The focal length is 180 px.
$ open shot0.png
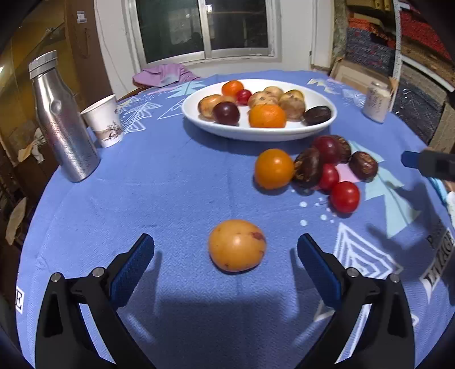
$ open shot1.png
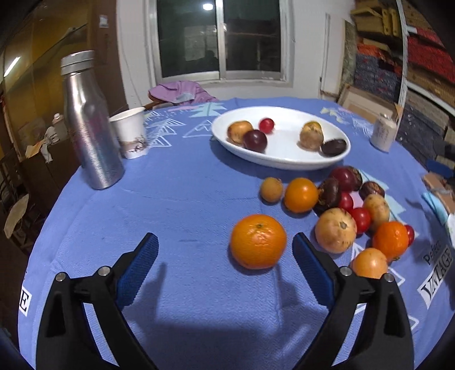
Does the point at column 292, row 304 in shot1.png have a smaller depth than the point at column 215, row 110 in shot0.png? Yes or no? Yes.
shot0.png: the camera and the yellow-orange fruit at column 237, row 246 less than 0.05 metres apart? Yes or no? No.
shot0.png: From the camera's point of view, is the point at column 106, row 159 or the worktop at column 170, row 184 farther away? point at column 106, row 159
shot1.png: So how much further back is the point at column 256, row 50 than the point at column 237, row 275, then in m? 0.992
